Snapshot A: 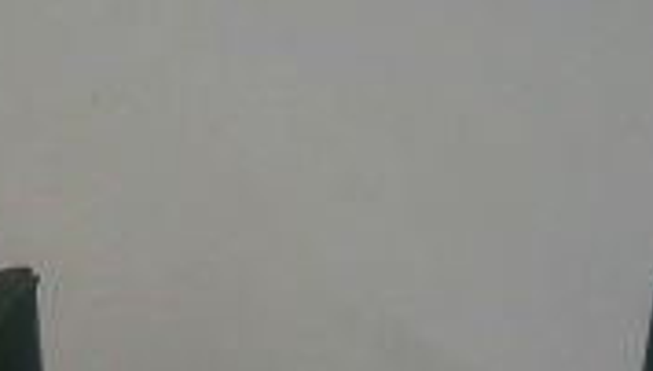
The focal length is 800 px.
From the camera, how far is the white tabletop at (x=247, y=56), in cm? 25.0 centimeters
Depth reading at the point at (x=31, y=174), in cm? 19.8 centimeters
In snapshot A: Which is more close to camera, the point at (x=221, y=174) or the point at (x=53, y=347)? The point at (x=53, y=347)
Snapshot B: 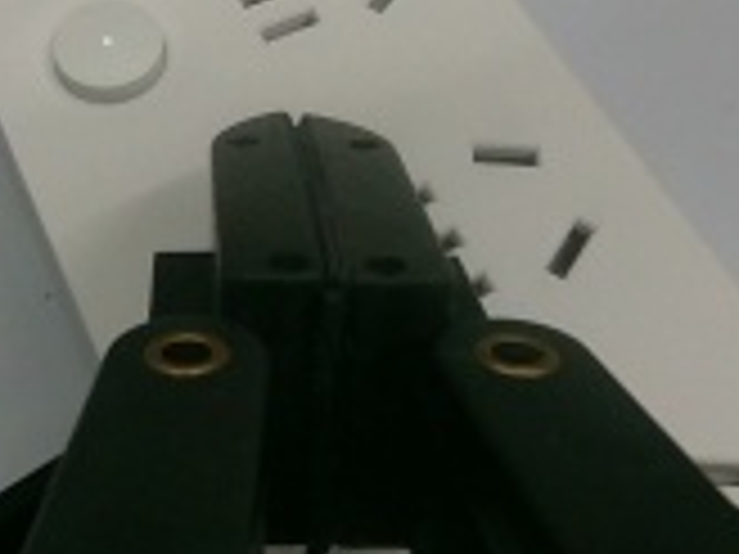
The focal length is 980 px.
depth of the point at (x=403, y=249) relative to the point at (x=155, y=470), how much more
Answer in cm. 2.3 centimeters
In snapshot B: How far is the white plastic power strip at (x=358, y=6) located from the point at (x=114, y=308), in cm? 5.2 centimeters
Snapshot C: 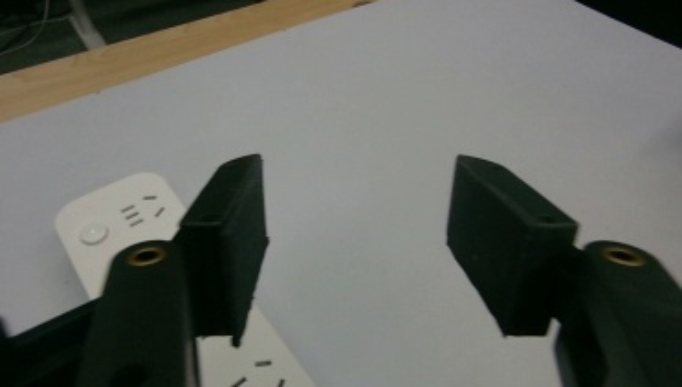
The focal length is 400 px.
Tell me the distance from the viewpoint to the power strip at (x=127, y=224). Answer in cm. 23.2 centimeters
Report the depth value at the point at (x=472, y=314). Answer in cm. 25.4 centimeters
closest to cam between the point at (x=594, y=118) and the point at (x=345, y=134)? The point at (x=345, y=134)
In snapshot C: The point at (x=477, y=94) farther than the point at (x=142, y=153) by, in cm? 10.4 centimeters
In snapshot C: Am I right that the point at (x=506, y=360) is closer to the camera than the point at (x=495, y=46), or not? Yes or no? Yes
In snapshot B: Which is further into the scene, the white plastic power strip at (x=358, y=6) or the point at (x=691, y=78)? The point at (x=691, y=78)
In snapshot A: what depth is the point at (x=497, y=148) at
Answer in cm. 23.6 centimeters
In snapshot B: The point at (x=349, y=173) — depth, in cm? 9.7 centimeters
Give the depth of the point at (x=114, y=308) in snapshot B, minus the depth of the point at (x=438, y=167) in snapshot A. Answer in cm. -11.9 centimeters
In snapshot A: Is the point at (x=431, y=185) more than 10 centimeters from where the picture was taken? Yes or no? Yes
